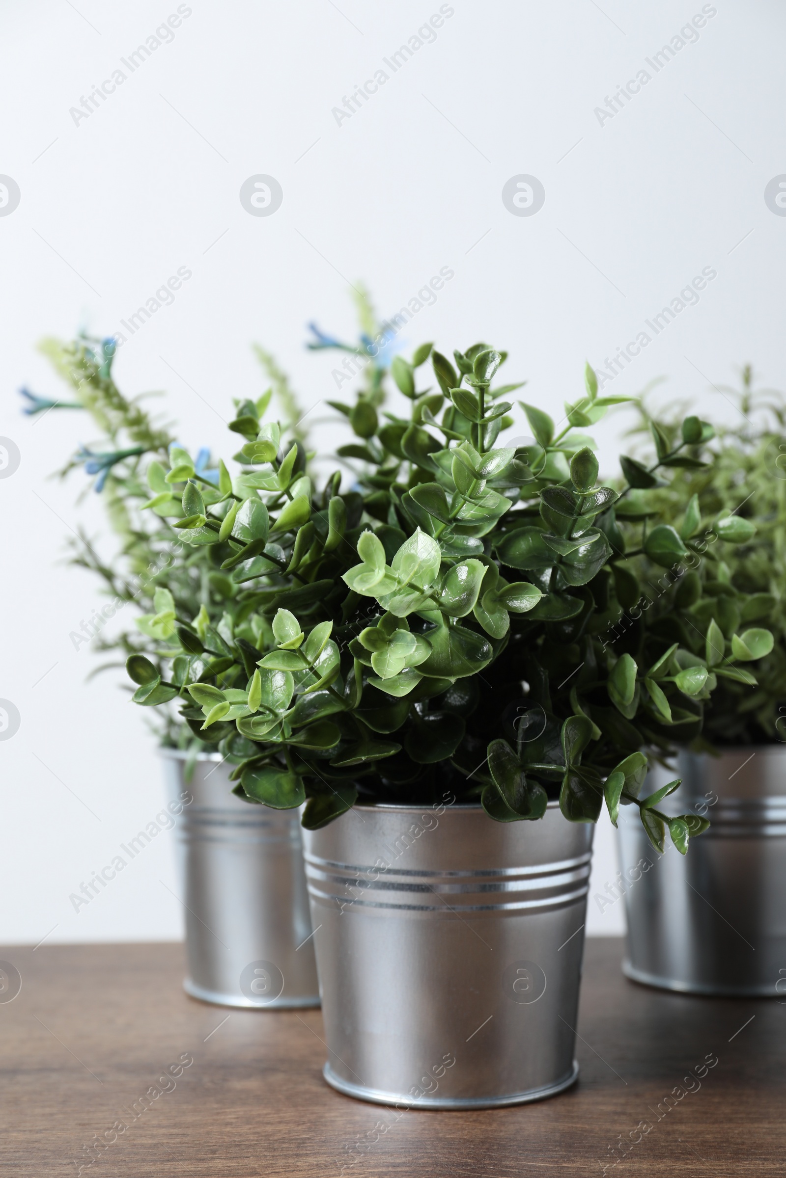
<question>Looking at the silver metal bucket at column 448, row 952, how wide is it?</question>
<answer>11.6 centimetres or so.</answer>
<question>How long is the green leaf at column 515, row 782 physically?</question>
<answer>My estimate is 3.3 centimetres.</answer>
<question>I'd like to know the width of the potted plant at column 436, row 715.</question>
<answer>My estimate is 21.8 centimetres.</answer>
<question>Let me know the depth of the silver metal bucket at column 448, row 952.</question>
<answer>Looks like 55.2 centimetres.</answer>
